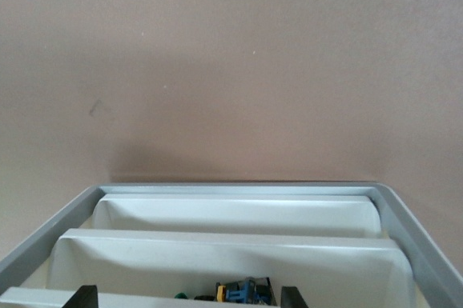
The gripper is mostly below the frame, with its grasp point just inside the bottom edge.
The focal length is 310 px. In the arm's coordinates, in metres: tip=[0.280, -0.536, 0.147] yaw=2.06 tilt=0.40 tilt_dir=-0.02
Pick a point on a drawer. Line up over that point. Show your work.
Drawer: at (233, 245)
Going straight down, the gripper lands at: (227, 189)
Gap right in the image ~ 0.015 m
Gap up in the image ~ -0.008 m
Image right, in the arm's axes = (cos(yaw), sin(yaw)) = (cos(2.06), sin(2.06)) = (-0.470, 0.883)
Image up, in the arm's axes = (-sin(yaw), cos(yaw)) = (-0.883, -0.470)
Move = gap right * image right + gap up * image up = 0.015 * (-0.470, 0.883) + (-0.008) * (-0.883, -0.470) = (0.000, 0.017) m
New position = tip + move = (0.280, -0.536) + (0.000, 0.017) = (0.280, -0.519) m
Length of the move = sqrt(0.000**2 + 0.017**2) = 0.017 m
Lined up before moving (within 0.02 m)? 0.017 < 0.02, so yes
